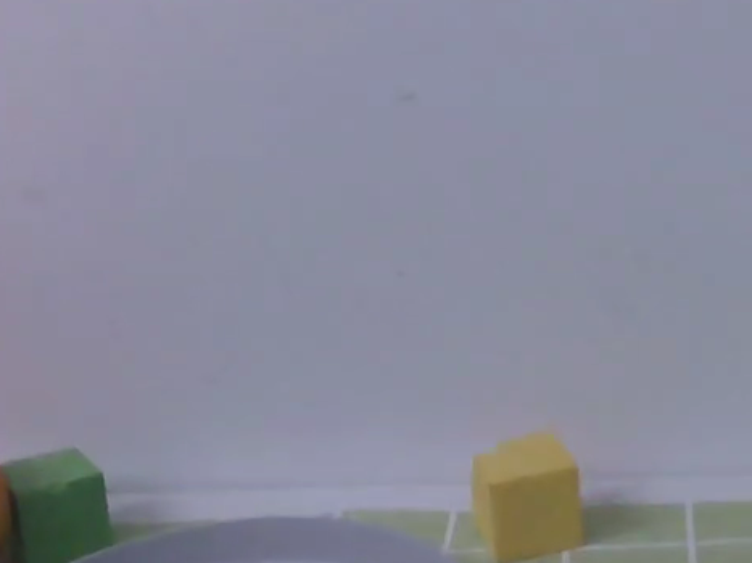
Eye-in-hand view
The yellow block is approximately 1.6 inches in width.
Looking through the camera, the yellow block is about 21.4 inches away.
